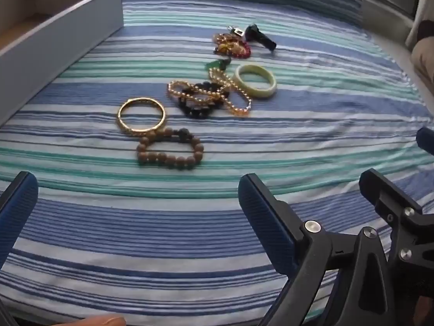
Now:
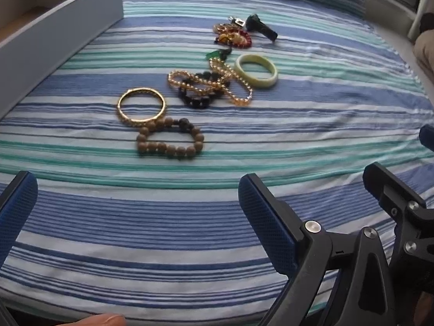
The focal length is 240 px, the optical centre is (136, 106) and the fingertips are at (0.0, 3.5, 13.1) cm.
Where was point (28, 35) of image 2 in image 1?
[29, 43]
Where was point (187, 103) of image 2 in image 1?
[186, 113]
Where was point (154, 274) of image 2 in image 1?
[154, 282]
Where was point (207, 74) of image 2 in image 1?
[206, 84]
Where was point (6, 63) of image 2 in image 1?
[6, 71]
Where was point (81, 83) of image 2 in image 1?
[81, 92]
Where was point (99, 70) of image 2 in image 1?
[99, 79]
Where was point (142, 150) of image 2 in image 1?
[143, 160]
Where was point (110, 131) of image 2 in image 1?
[110, 140]
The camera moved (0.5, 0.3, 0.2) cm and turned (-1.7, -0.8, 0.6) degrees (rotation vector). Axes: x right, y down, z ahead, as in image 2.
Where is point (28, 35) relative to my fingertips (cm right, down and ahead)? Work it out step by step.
In image 1: (29, 43)
Lens distortion: too large to triangulate
Estimated depth ≈ 30.6 cm
Right of the camera ≈ -15.4 cm
Down from the camera ≈ -10.0 cm
From the fingertips = (right, down, depth) - fingertips = (-15.4, -10.0, 30.6) - (0.0, 3.5, 13.1) = (-15.4, -13.5, 17.5) cm
Would the fingertips close on that exact spot? no
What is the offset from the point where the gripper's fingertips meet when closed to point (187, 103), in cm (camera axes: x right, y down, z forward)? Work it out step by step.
In image 1: (186, 113)
Lens distortion: small
With the camera's turn undone = (186, 113) rotated by (1.7, 0.8, -0.6) degrees = (190, 105)
Shift in x = 190 - 187 = 3 px, too small to triangulate
Estimated depth ≈ 31.1 cm
Right of the camera = (x - centre x) * depth / focal length = (187 - 136) * 31.1 / 240 = 6.6 cm
Down from the camera = (y - centre y) * depth / focal length = (103 - 106) * 31.1 / 240 = -0.4 cm
From the fingertips = (right, down, depth) - fingertips = (6.6, -0.4, 31.1) - (0.0, 3.5, 13.1) = (6.6, -3.9, 18.0) cm
Would the fingertips close on that exact spot? no
